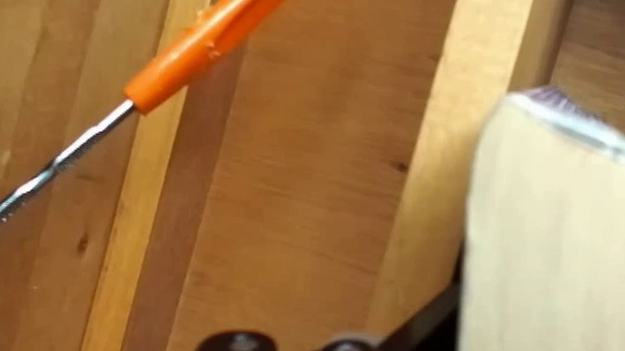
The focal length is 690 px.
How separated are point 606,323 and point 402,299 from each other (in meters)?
0.052

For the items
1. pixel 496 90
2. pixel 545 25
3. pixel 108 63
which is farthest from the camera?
pixel 108 63

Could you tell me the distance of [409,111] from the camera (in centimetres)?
30.9

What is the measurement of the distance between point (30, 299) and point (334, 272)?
0.123m

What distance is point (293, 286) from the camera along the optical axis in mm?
317

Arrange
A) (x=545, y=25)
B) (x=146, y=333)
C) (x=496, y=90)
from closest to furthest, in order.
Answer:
1. (x=496, y=90)
2. (x=545, y=25)
3. (x=146, y=333)

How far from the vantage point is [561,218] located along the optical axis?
5.15 inches

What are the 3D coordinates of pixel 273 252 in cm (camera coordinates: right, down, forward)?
(-1.8, 3.6, 32.1)

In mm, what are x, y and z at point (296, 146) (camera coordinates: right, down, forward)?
(-7, -13, 321)

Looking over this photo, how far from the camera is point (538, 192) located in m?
0.134

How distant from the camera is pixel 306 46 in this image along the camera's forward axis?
0.323 metres

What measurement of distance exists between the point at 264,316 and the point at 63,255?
9.1 cm

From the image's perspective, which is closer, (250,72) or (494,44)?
(494,44)

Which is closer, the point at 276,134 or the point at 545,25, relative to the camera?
the point at 545,25

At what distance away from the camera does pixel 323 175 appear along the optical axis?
31.7 centimetres

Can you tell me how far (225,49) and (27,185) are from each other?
0.233 ft

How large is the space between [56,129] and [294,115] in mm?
104

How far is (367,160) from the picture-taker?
31.2 centimetres

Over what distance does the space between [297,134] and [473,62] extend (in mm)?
166

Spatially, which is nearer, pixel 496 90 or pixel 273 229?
pixel 496 90

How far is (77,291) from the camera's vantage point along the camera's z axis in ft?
0.964

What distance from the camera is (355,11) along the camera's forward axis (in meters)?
0.319

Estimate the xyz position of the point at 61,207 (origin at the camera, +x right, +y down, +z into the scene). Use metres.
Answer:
(-0.095, 0.013, 0.275)
